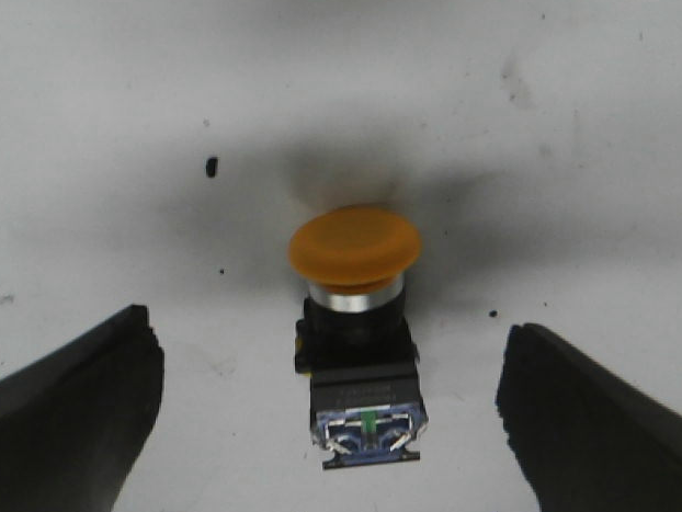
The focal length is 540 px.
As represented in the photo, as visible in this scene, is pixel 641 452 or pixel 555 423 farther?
pixel 555 423

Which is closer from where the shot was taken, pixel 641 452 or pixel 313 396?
pixel 641 452

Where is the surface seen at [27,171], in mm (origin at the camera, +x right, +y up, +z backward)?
(-93, 25, -162)

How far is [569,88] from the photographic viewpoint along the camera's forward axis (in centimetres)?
16.0

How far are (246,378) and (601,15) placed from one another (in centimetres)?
16.2

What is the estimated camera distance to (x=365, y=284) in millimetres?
149

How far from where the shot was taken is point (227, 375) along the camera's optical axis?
0.195m

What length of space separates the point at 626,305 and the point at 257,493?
0.511 feet

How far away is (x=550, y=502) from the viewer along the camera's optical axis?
9.3 cm

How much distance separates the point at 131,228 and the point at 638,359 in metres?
0.184

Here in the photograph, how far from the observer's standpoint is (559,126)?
0.164m

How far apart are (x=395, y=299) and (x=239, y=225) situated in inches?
2.19

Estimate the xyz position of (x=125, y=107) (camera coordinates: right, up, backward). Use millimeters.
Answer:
(-63, 43, -156)

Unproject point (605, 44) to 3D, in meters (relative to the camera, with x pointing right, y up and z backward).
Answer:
(0.077, 0.062, -0.155)

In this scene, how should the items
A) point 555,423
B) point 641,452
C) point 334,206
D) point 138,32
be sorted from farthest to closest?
1. point 334,206
2. point 138,32
3. point 555,423
4. point 641,452

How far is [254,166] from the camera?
16.4 centimetres

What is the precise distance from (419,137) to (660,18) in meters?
0.076

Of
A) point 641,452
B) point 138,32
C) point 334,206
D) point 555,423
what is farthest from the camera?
point 334,206

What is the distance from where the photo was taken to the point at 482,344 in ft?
0.640

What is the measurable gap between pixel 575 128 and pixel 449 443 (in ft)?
0.411

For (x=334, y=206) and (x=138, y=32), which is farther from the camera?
(x=334, y=206)

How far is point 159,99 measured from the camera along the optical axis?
0.155 m

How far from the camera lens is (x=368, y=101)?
0.520ft
